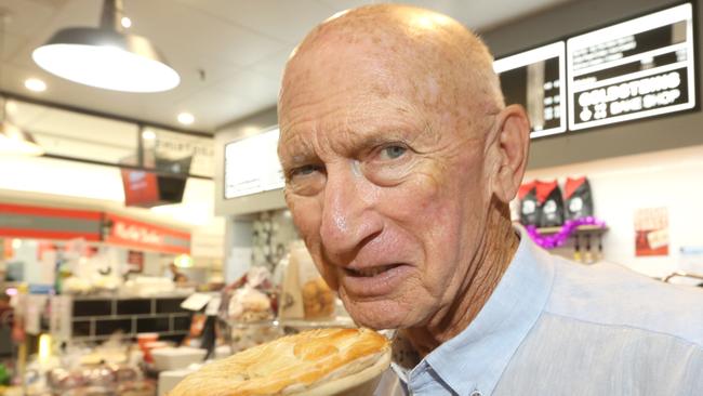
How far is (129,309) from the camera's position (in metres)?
4.37

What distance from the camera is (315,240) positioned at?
101cm

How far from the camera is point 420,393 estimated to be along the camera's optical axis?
100 cm

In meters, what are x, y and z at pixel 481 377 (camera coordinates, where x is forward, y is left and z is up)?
(0.93, -0.22, -0.30)

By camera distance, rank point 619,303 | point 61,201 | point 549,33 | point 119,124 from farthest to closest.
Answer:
1. point 61,201
2. point 119,124
3. point 549,33
4. point 619,303

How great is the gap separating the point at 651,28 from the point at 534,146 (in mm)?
1114

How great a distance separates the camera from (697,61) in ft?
10.4

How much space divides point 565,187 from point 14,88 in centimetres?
583

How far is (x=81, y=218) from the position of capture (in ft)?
40.5

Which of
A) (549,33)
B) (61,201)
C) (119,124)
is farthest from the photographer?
(61,201)

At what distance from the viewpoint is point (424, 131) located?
2.98 feet

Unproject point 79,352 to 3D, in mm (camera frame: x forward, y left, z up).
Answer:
(3174, 1536, -870)

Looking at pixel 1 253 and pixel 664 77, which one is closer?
pixel 664 77

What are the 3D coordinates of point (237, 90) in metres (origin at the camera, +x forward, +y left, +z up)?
(5.99, 1.22, 1.15)

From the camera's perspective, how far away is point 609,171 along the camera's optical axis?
4000mm

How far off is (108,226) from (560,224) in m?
11.1

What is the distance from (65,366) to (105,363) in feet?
0.76

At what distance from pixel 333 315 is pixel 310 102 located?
150cm

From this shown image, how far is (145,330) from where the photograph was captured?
4.50 meters

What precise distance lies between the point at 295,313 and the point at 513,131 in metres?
1.40

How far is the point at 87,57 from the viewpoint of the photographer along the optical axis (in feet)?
9.73

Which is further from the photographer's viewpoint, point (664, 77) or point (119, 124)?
point (119, 124)

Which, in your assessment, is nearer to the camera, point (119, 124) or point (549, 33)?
point (549, 33)
